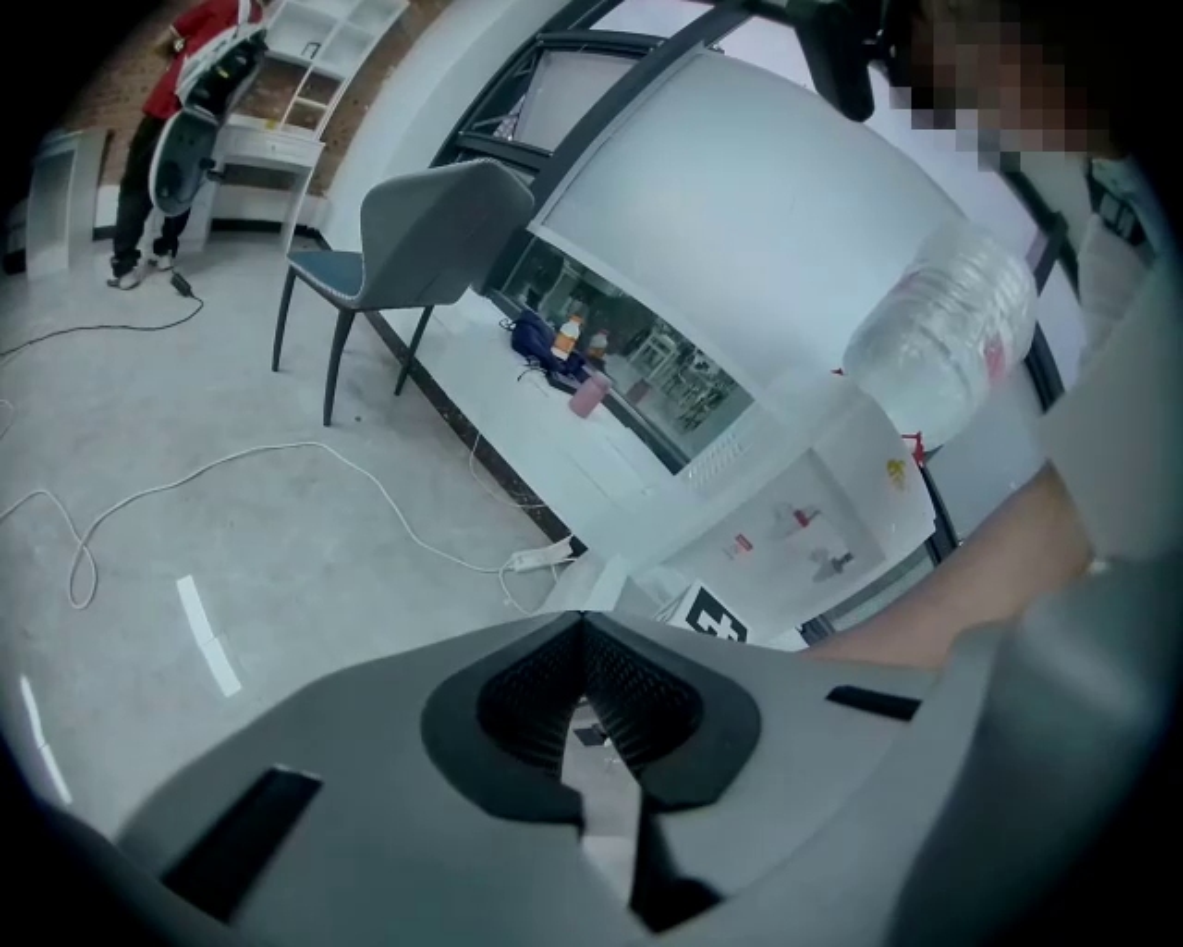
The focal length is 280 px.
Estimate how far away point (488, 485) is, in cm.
97.6
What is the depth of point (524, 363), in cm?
88.9
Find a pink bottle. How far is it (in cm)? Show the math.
Location: (594, 389)
Opposite edges: (574, 412), (606, 376)
Span in pixels = √((606 − 574)² + (412 − 376)²) = 48 px
True span ≈ 14.7 cm
Distance = focal length × true span / span in pixels = 280 × 14.7 / 48 = 85.8 cm
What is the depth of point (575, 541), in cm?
91.7
